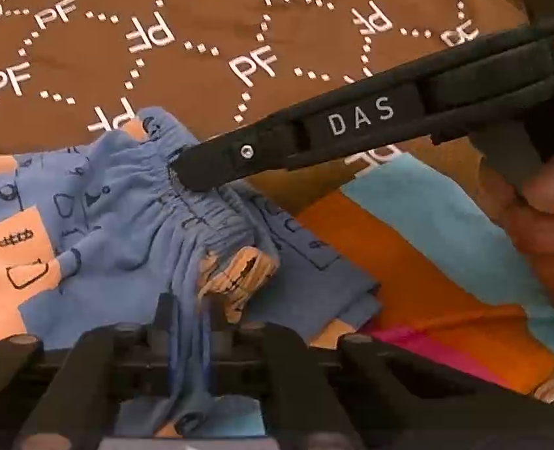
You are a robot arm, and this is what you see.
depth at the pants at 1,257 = 150 mm
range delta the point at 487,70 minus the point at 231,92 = -187 mm
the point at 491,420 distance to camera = 69 mm
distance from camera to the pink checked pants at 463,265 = Not visible
